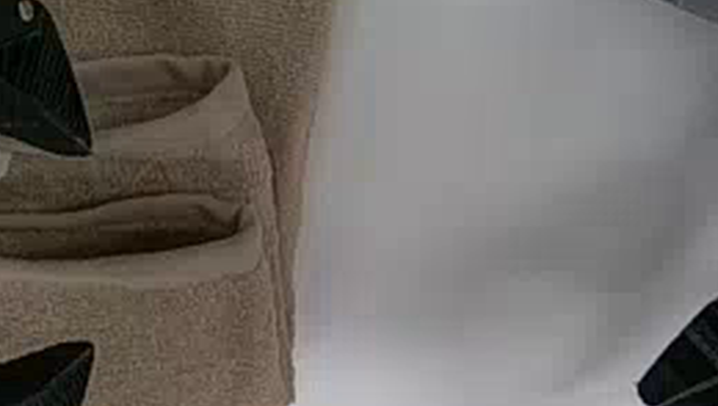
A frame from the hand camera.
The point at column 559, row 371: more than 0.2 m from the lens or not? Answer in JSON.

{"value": true}

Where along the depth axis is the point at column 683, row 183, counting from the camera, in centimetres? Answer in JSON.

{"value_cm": 36.5}

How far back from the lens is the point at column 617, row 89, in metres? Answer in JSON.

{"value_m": 0.324}

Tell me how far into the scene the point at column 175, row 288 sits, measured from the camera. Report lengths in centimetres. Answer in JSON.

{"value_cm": 25.0}

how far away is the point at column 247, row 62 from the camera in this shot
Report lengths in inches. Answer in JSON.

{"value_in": 9.7}

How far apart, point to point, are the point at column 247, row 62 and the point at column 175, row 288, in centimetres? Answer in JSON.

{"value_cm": 9.9}

